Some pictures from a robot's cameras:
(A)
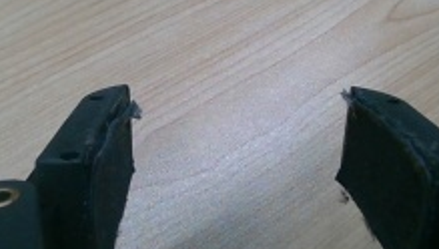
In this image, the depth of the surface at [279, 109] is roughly 15 cm.
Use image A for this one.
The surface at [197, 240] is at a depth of 13 cm.
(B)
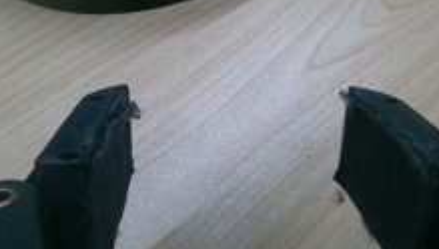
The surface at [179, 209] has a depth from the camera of 13 cm.
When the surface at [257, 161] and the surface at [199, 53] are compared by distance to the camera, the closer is the surface at [257, 161].
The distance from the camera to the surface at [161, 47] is 16 cm.
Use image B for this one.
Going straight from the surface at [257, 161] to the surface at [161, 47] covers 6 cm.
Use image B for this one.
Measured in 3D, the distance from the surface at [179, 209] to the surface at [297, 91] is 6 cm.
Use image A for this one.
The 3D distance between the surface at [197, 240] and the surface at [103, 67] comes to 8 cm.
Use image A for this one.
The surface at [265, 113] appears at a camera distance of 15 cm.
